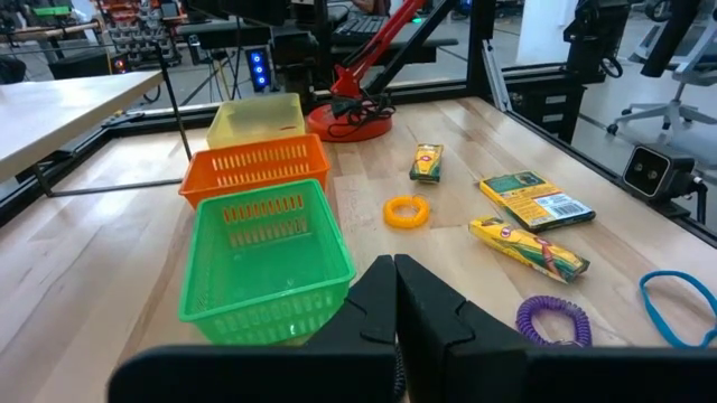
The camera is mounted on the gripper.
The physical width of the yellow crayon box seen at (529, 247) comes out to 2.5 cm.
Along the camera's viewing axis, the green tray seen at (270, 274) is 32.7 cm out.
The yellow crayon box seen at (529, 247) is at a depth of 29.9 cm.
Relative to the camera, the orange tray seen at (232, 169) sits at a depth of 45.2 cm.
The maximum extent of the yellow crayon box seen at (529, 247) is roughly 9.6 cm.
